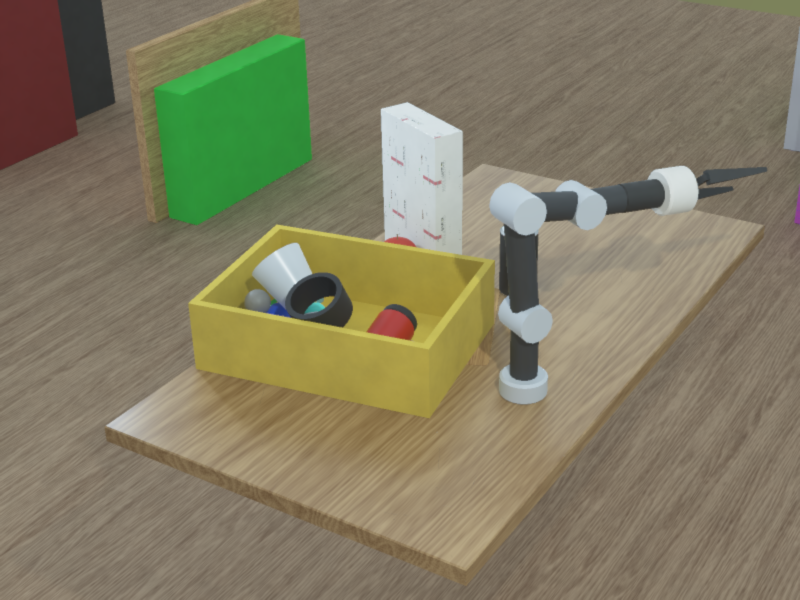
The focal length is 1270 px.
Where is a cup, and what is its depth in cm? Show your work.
Position in the image: (282, 271)
Edges: (268, 291), (303, 255)
Span in pixels = √((303 - 268)² + (291 - 255)²) = 50 px
Actual span ≈ 8.0 cm
Distance = focal length · actual span / span in pixels = 1270 · 8.0 / 50 = 203.2 cm
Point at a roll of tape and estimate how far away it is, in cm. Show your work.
Position in the image: (315, 291)
Edges: (289, 291), (351, 303)
Span in pixels = √((351 - 289)² + (303 - 291)²) = 63 px
Actual span ≈ 10.1 cm
Distance = focal length · actual span / span in pixels = 1270 · 10.1 / 63 = 203.6 cm
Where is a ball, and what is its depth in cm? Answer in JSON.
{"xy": [257, 301], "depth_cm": 202.9}
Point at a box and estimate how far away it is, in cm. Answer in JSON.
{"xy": [422, 178], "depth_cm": 220.9}
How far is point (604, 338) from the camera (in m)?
2.085
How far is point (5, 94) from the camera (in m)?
4.627
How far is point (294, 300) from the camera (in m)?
1.962
